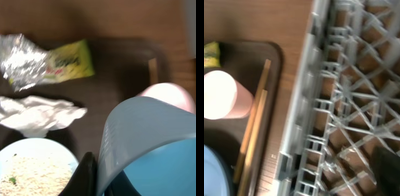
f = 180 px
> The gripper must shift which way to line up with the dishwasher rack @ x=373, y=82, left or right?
right
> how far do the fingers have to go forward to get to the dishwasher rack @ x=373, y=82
7.8 inches
